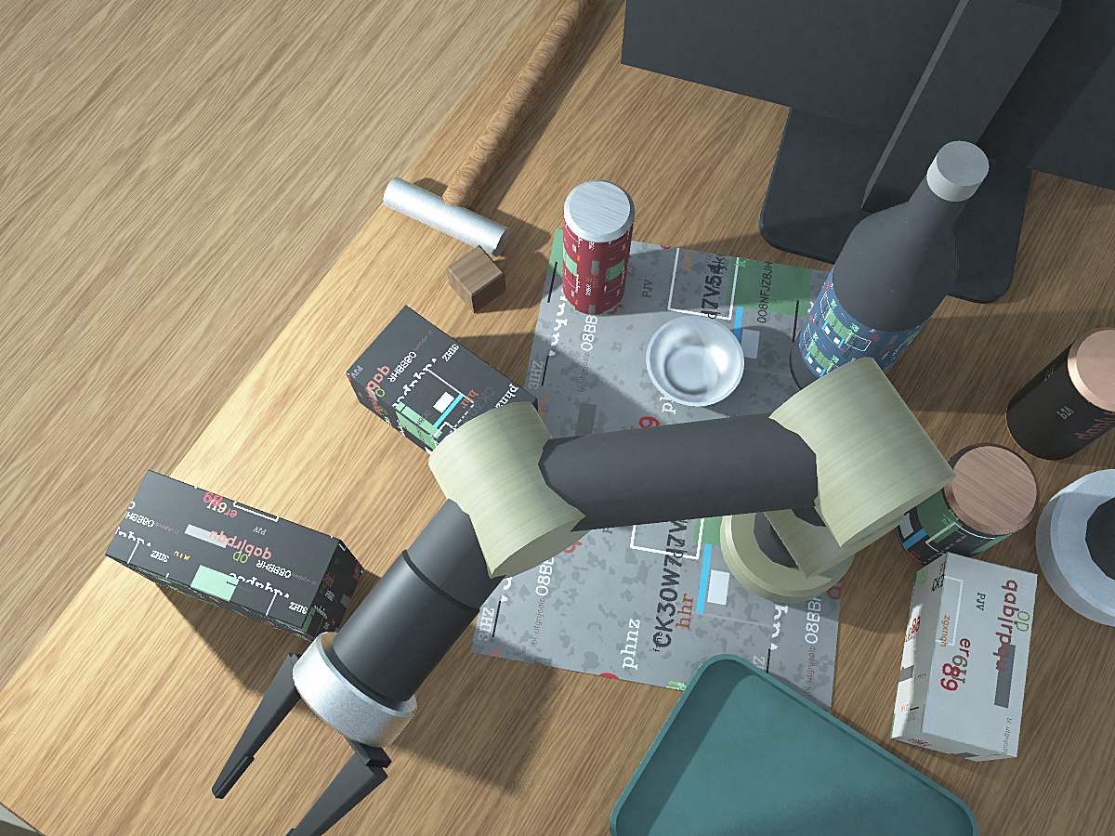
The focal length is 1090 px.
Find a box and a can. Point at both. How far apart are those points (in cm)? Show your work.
Box: pixel (427, 381), depth ≈ 82.8 cm
Can: pixel (596, 245), depth ≈ 80.3 cm
Difference across the image ≈ 16.2 cm
Depth difference = 82.8 - 80.3 = 2.5 cm
Total distance = sqrt(difference across the image^2 + depth difference^2) = sqrt(16.2^2 + 2.5^2) = 16.4 cm
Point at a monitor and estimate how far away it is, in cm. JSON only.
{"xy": [907, 94], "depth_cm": 83.5}
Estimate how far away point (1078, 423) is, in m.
0.801
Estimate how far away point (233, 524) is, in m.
0.758
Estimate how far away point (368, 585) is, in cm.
84.4
